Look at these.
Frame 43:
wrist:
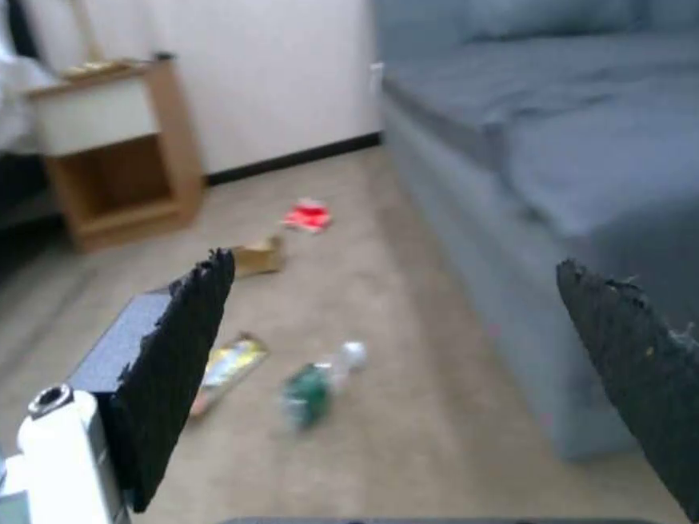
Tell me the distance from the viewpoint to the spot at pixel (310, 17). 166.5 centimetres.
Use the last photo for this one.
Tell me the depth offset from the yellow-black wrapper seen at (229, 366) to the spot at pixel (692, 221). -47.0 centimetres.
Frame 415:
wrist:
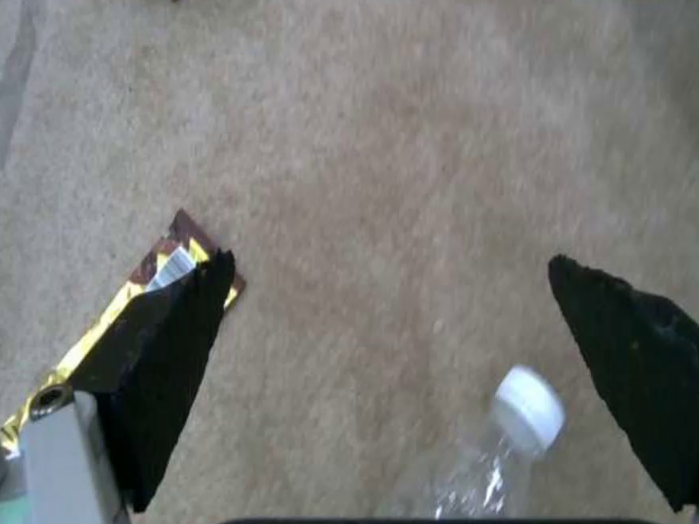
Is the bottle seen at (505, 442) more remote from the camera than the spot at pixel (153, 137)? No.
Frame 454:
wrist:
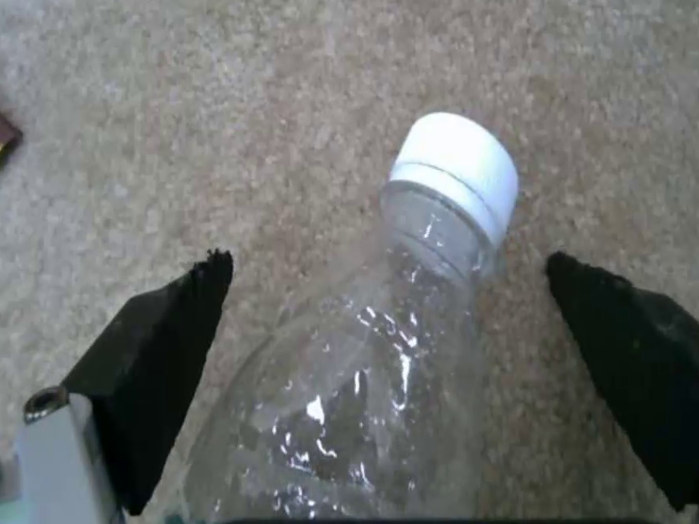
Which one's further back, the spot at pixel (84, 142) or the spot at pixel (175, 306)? The spot at pixel (84, 142).
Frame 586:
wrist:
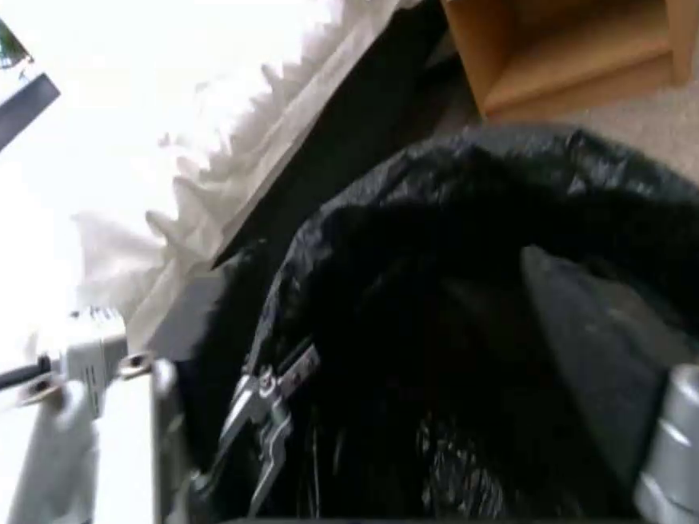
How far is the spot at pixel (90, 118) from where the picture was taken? 48.5 centimetres.
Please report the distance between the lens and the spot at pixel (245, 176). 61.8 centimetres.
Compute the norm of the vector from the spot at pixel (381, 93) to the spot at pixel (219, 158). 43.5 centimetres.
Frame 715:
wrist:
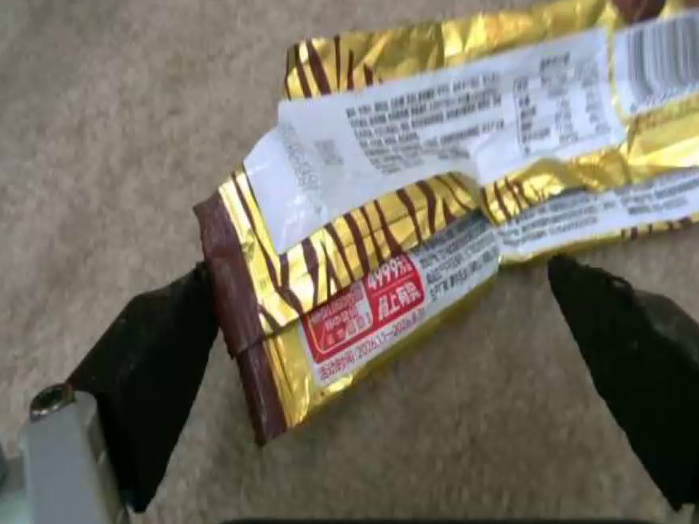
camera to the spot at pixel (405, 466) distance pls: 11.3 centimetres.
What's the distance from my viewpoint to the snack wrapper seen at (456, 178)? 12.2 centimetres.
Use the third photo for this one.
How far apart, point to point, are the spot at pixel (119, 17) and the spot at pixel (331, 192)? 11.5 centimetres.
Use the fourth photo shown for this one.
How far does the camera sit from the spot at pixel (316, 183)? 75.9 centimetres.
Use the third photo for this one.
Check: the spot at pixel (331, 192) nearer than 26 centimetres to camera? Yes.
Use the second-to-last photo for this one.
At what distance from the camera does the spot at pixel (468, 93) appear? 121.6 centimetres.
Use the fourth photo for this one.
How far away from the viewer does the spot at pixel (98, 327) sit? 18.1 centimetres.
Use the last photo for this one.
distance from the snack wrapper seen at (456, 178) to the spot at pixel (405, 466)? 6.8 centimetres.
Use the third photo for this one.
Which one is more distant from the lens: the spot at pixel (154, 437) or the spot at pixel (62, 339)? The spot at pixel (62, 339).
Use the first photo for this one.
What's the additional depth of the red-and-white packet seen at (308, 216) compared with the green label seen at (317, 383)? 63.9 centimetres.
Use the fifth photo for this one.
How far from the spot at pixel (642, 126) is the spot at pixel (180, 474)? 17.4 centimetres.
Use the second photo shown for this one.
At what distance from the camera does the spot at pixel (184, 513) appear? 24.9 centimetres.
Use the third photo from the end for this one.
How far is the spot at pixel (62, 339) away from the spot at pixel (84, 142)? 5.9 centimetres.
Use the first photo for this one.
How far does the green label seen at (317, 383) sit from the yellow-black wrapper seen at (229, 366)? 24.6 centimetres.
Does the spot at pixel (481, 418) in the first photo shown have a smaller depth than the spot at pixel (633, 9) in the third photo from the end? No.
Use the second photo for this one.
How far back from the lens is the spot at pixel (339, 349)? 26.1 centimetres.
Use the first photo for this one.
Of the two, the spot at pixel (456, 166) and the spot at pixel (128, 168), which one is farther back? The spot at pixel (128, 168).
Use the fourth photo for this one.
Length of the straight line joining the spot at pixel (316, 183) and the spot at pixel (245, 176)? 17.3 centimetres.
